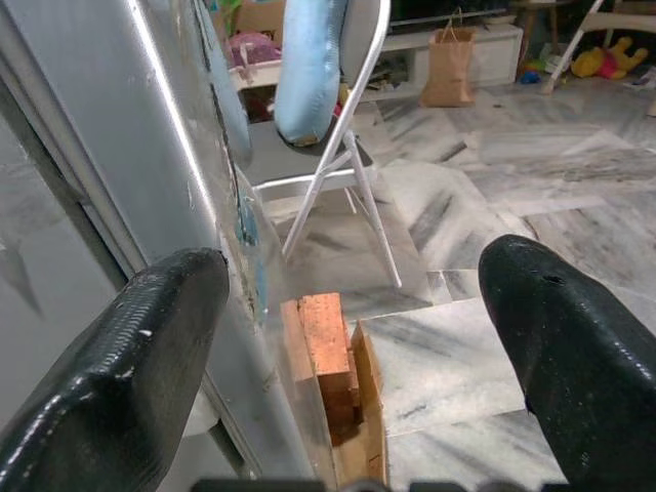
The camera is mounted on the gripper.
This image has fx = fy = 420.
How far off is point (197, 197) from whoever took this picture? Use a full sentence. Point (197, 197) is at a depth of 120 mm.
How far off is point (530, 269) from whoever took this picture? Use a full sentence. Point (530, 269) is at a depth of 81 mm.
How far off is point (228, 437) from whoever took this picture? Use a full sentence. Point (228, 437) is at a depth of 196 mm.
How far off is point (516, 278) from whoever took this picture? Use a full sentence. Point (516, 278) is at a depth of 85 mm.
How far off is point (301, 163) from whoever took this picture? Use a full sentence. Point (301, 163) is at a depth of 955 mm.
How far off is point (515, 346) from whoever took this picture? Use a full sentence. Point (515, 346) is at a depth of 85 mm.
